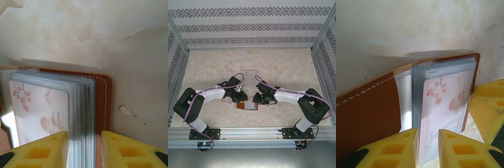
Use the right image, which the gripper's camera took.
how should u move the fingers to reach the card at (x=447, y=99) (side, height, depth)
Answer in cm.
right 1.6cm, then up 1.0cm, then forward 3.0cm

